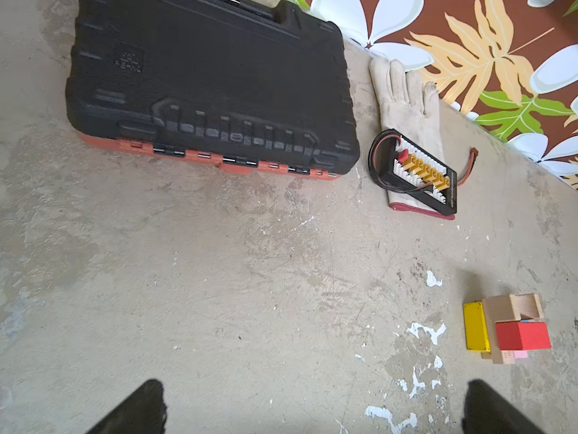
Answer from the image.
forward distance from the fingertips along the approach axis to the yellow block @ [474, 313] (cm):
25.5
gripper tip distance to the red block @ [520, 336] (cm):
36.5
TCP lateral offset to the yellow block @ [474, 313] (cm):
22.2 right
